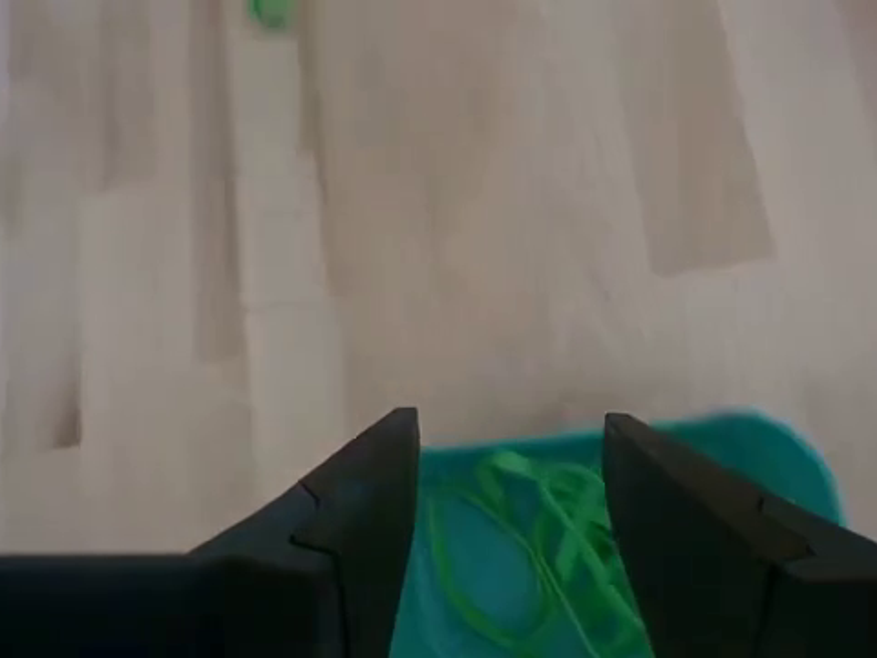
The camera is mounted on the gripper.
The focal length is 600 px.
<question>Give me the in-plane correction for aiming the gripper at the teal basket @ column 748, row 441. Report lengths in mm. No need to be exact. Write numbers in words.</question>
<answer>eighty millimetres to the right, forty-three millimetres down</answer>
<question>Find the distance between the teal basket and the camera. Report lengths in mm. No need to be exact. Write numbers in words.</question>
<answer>one hundred eighty-nine millimetres</answer>
